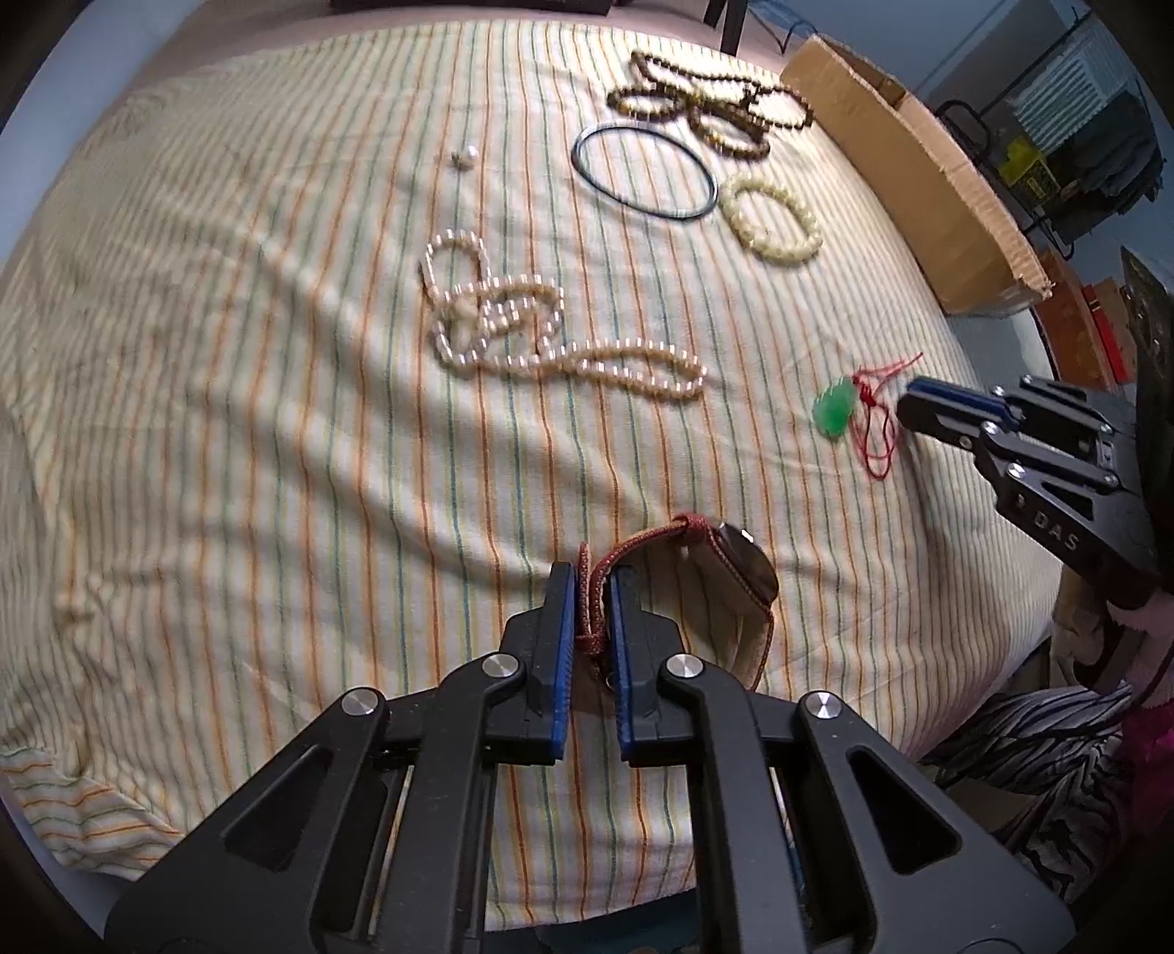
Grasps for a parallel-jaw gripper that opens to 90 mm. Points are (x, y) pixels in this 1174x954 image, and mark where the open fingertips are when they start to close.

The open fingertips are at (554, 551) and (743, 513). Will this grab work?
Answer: Yes

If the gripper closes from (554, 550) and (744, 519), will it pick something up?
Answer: Yes

